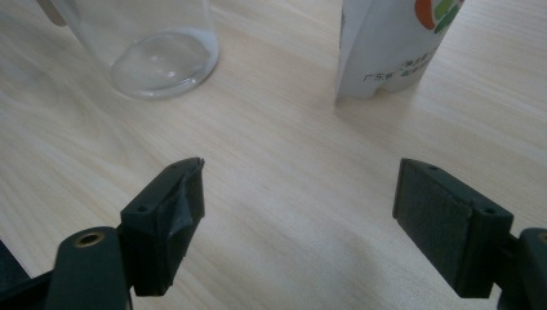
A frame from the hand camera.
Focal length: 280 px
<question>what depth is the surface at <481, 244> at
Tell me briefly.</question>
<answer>The surface at <481, 244> sits 65 millimeters from the camera.</answer>
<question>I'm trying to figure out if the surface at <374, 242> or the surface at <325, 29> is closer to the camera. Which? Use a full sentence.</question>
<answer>Of the two, the surface at <374, 242> and the surface at <325, 29>, the one nearest the camera is the surface at <374, 242>.</answer>
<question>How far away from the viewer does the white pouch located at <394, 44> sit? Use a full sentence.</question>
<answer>The white pouch located at <394, 44> lies at roughly 138 millimeters from the camera.</answer>
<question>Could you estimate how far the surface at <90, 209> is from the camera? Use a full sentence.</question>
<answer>Along the camera's viewing axis, the surface at <90, 209> is 140 millimeters out.</answer>
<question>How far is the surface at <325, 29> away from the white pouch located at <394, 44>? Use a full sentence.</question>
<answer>In the real scene, the surface at <325, 29> and the white pouch located at <394, 44> are separated by 90 millimeters, point to point.</answer>
